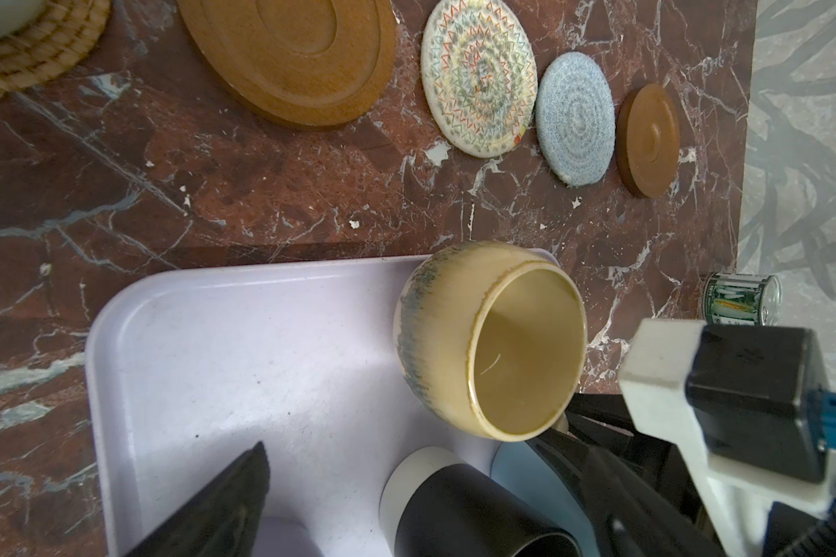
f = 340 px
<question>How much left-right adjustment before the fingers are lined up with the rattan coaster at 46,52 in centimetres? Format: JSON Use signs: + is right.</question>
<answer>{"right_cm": -15}</answer>
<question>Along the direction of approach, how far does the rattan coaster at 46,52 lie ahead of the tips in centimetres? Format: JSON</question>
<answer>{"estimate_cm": 10}</answer>
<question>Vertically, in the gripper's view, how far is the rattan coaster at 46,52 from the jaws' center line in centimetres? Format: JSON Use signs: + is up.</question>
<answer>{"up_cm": 10}</answer>
